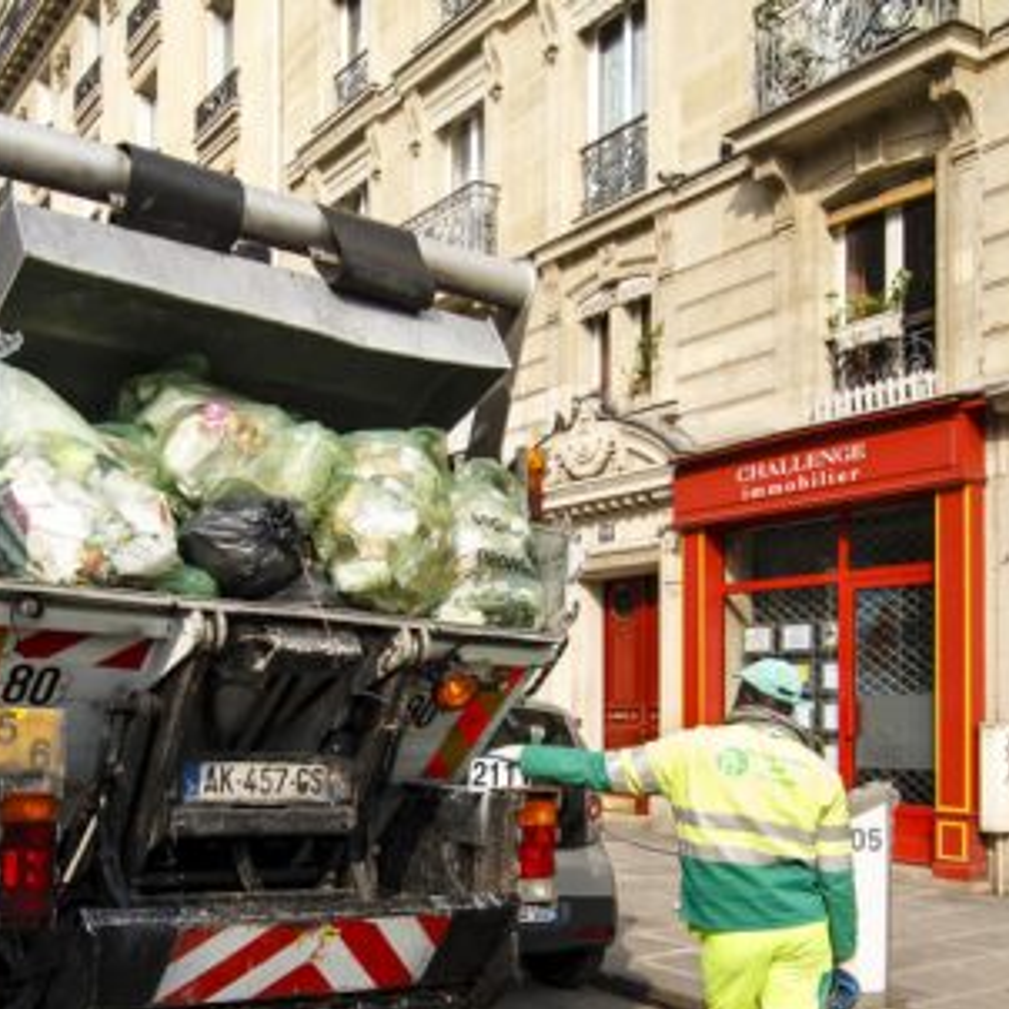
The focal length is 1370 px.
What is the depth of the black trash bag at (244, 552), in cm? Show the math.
Edges: (179, 545), (308, 545)
Real span ≈ 36.4 cm
Span in the image = 308 - 179 = 129 px
Distance from the camera = focal length × real span / span in the image = 1370 × 36.4 / 129 = 386.6 cm
